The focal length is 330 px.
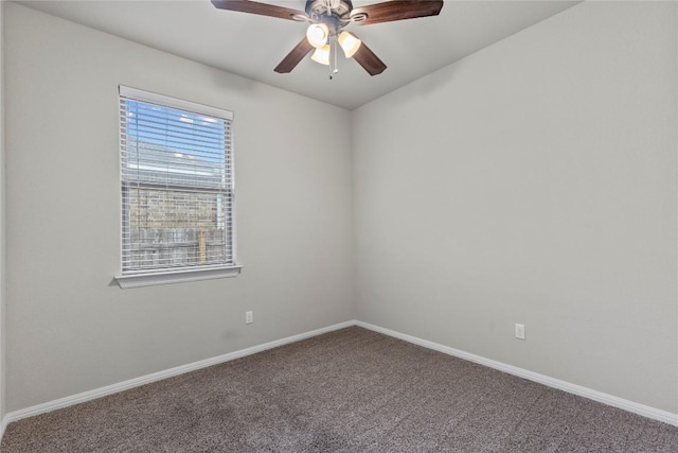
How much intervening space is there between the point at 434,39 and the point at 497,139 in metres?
0.92

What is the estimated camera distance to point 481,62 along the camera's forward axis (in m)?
2.72

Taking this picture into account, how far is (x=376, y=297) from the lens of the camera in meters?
3.72

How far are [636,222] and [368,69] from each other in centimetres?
199

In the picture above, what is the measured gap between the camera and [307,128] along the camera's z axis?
141 inches

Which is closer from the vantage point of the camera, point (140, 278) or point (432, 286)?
point (140, 278)

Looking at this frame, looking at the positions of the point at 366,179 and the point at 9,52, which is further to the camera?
the point at 366,179

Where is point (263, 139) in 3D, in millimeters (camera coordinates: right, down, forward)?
(-746, -855, 3232)

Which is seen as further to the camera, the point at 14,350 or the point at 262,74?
the point at 262,74

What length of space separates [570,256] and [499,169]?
2.69 ft

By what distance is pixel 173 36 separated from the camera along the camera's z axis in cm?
245

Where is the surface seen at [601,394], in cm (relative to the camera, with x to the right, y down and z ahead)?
(170, 109, 213)

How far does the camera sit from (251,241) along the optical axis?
3143mm

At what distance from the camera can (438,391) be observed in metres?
2.32

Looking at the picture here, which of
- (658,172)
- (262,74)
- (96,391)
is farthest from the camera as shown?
(262,74)

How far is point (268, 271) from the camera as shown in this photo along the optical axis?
3260 mm

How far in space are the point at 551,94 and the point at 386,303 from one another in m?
2.41

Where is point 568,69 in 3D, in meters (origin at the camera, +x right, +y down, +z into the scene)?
(1.57, -1.08, 2.25)

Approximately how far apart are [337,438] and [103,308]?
1871 millimetres

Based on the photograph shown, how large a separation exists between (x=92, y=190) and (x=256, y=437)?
2000 millimetres

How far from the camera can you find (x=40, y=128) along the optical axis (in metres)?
2.16

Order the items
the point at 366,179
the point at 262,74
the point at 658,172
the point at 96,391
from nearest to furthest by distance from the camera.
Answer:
the point at 658,172
the point at 96,391
the point at 262,74
the point at 366,179

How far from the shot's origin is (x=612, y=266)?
2086mm
